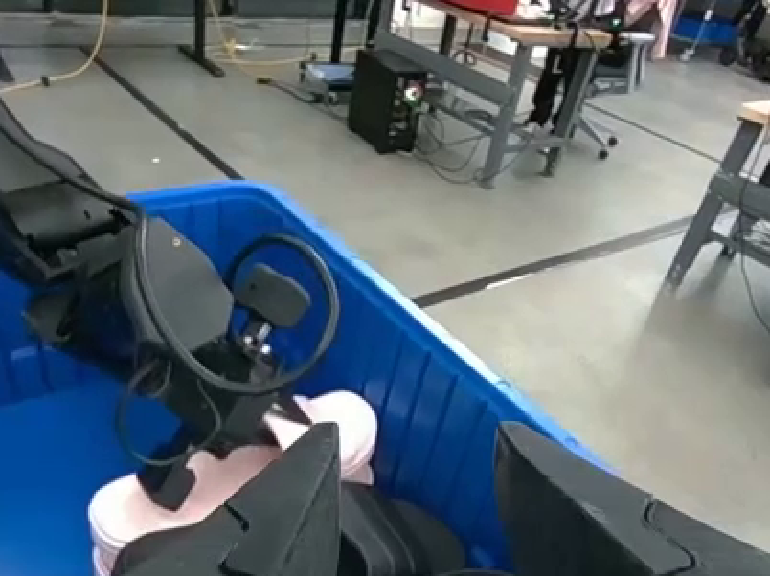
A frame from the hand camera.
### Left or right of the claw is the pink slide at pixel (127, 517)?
It's left for the pink slide at pixel (127, 517).

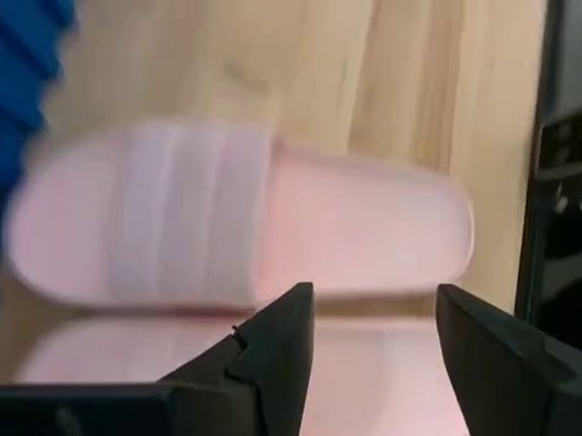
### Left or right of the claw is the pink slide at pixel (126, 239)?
It's left for the pink slide at pixel (126, 239).

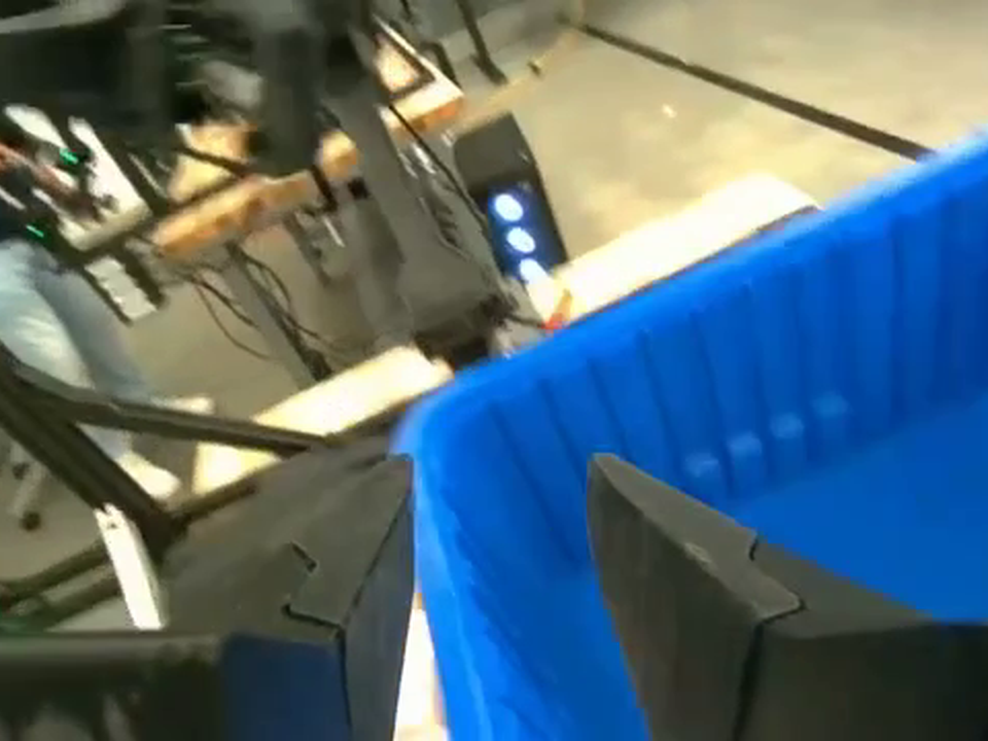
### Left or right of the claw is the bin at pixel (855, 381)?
It's right for the bin at pixel (855, 381).

